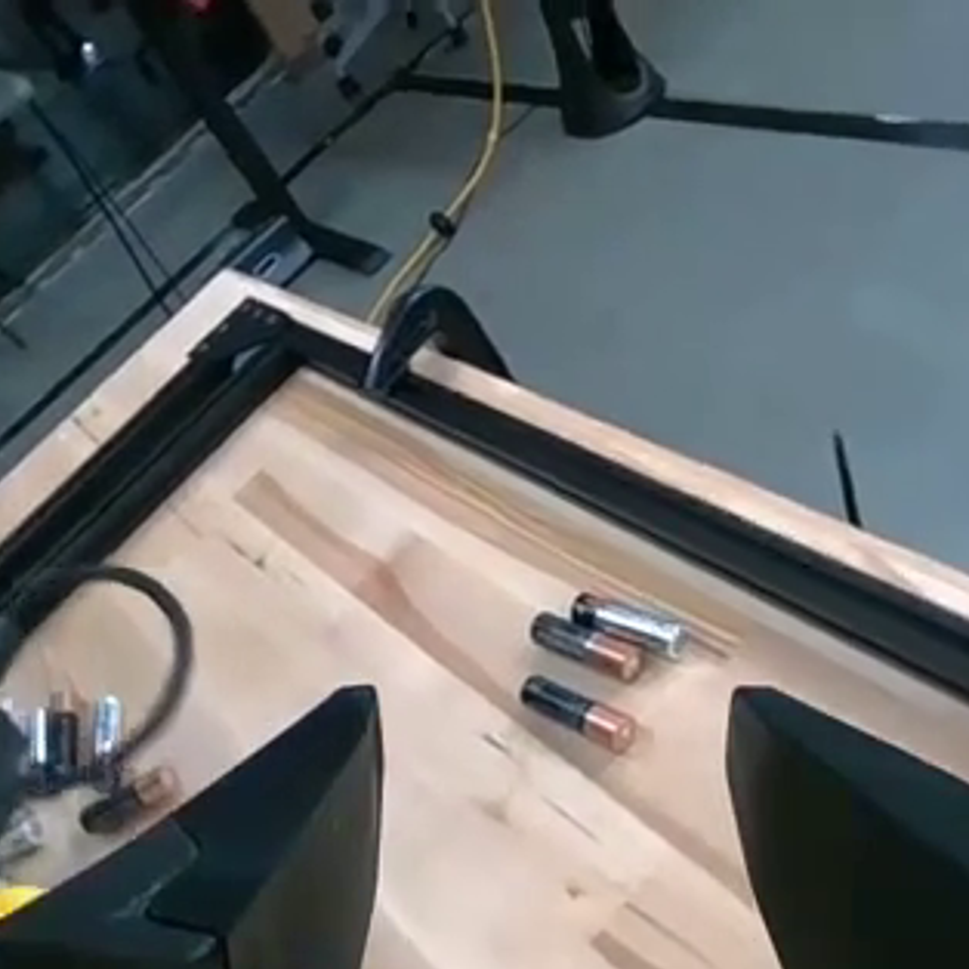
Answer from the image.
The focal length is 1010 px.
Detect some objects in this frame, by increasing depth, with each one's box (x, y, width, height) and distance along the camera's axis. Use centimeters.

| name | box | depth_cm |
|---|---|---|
| copper-top battery | [518, 676, 121, 77] | 37.5 |
| silver battery | [571, 593, 117, 67] | 39.0 |
| copper-top battery | [528, 614, 117, 68] | 39.4 |
| copper-top battery | [77, 765, 102, 71] | 47.0 |
| silver battery | [93, 694, 30, 71] | 51.7 |
| black clamp | [361, 287, 151, 108] | 57.2 |

